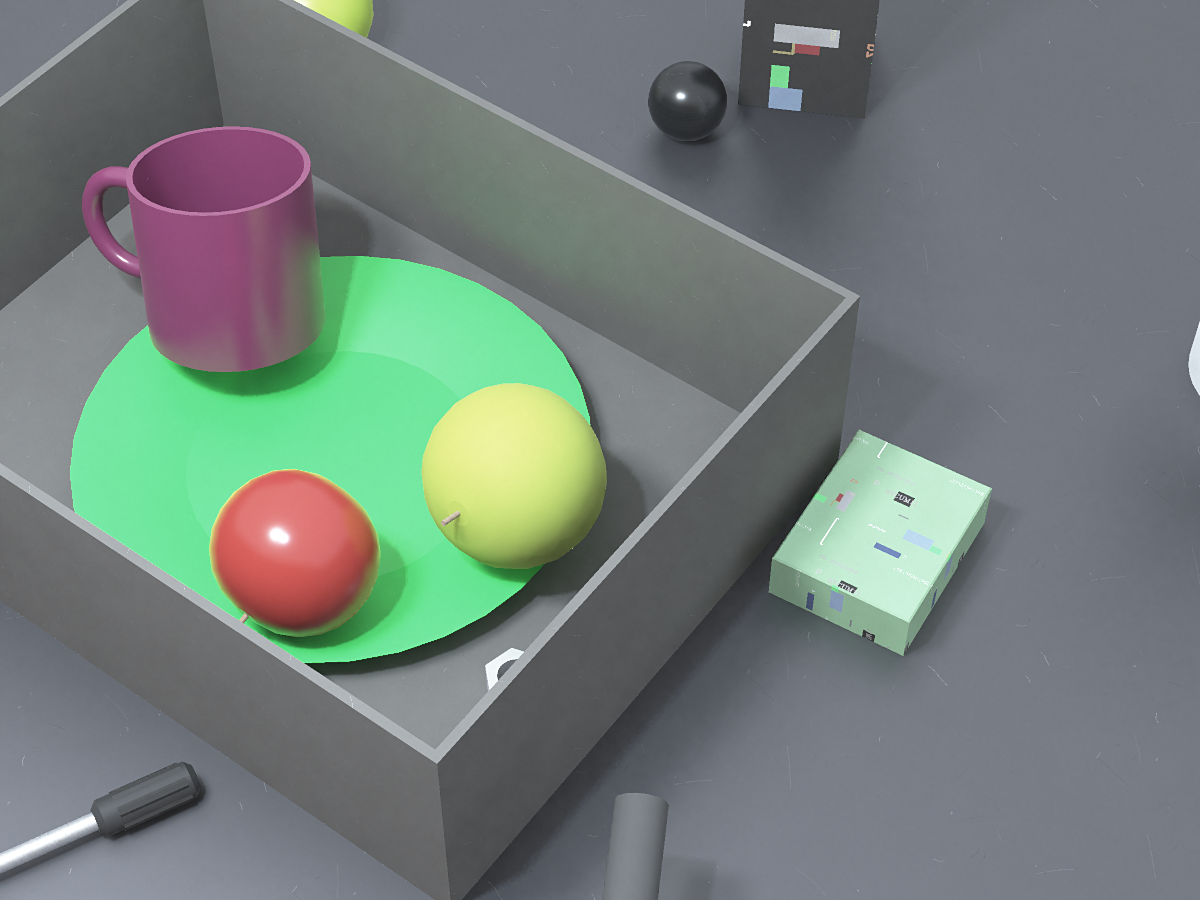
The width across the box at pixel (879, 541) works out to 73 mm.
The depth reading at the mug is 1081 mm.
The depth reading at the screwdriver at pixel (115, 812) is 1000 mm.
